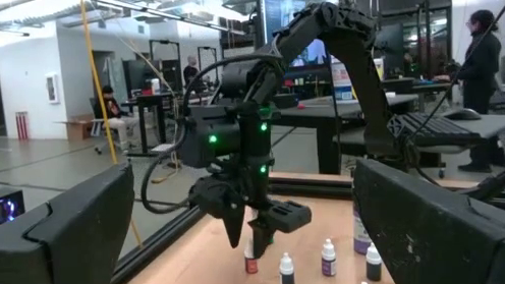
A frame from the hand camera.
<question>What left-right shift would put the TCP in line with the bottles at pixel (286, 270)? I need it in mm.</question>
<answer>88 millimetres right</answer>
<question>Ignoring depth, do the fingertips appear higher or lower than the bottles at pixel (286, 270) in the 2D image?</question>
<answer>higher</answer>
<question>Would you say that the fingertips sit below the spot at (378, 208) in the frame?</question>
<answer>no</answer>
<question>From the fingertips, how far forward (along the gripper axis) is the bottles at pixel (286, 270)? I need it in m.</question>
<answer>0.235 metres</answer>
